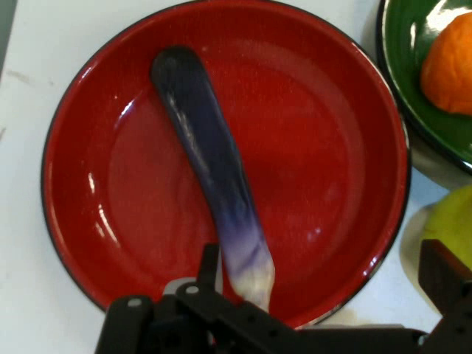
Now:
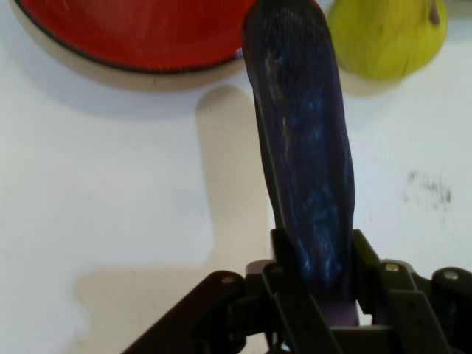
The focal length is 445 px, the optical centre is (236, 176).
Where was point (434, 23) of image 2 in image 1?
out of view
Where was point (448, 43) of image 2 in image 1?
out of view
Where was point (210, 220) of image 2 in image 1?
out of view
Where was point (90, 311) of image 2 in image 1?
out of view
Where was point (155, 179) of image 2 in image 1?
out of view
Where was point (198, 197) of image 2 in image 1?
out of view
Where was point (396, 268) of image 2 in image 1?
on the gripper
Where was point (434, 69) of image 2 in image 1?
out of view
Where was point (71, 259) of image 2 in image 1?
out of view
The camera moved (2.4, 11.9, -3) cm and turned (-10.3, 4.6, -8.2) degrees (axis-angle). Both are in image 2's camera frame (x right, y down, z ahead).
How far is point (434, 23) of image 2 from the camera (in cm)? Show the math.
In image 1: out of view, so can't triangulate
Estimated depth: about 26.8 cm
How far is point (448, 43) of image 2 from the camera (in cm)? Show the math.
In image 1: out of view, so can't triangulate
Estimated depth: about 33.9 cm
